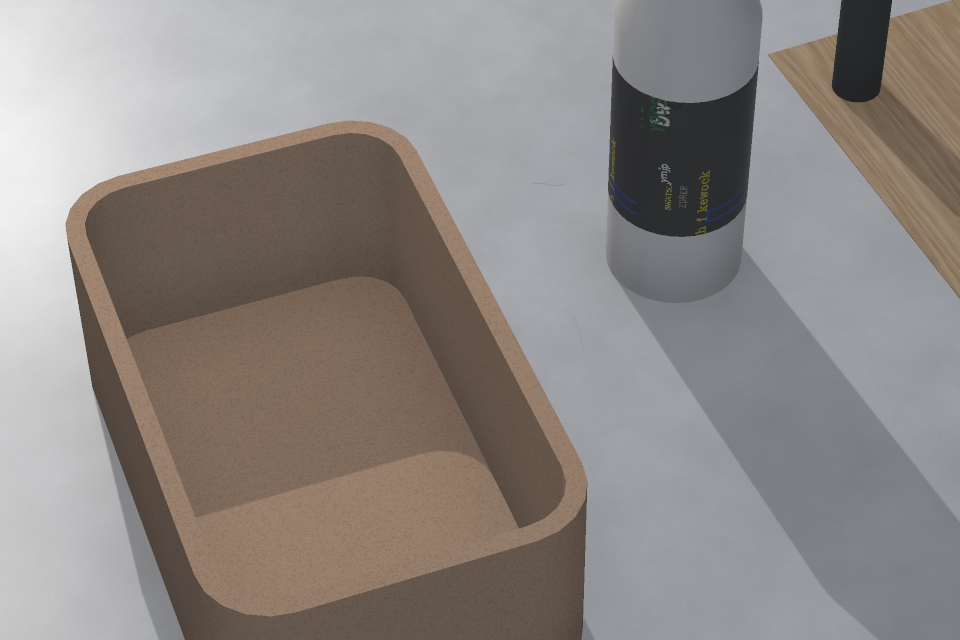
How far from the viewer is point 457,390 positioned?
109.1cm

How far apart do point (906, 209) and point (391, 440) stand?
26.7cm

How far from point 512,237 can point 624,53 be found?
138 millimetres

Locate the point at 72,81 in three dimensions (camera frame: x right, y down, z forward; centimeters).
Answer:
(-19.4, -11.3, 124.9)

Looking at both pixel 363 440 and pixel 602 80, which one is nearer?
pixel 363 440

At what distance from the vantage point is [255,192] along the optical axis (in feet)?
3.598

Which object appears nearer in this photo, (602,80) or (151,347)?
(151,347)

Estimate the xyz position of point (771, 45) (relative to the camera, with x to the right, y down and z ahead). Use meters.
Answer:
(0.140, -0.132, 1.263)

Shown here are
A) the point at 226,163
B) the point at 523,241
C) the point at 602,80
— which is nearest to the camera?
the point at 226,163

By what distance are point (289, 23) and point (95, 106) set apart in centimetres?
10.7

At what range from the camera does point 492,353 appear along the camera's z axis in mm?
1017

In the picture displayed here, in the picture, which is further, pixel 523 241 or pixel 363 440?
pixel 523 241

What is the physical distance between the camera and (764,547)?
41.20 inches

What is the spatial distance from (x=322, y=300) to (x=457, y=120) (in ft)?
0.439

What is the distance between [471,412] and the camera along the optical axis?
107.7 cm

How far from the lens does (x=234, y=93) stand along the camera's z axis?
48.88 inches

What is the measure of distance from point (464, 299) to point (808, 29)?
315 millimetres

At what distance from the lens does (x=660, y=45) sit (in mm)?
1044

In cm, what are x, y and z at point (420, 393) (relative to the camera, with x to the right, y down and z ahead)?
(-2.5, 3.1, 110.2)

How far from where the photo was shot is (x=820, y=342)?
1.125 meters

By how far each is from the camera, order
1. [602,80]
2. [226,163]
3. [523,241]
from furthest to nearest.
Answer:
[602,80], [523,241], [226,163]

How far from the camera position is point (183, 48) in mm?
1265

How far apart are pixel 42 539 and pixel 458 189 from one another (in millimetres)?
263
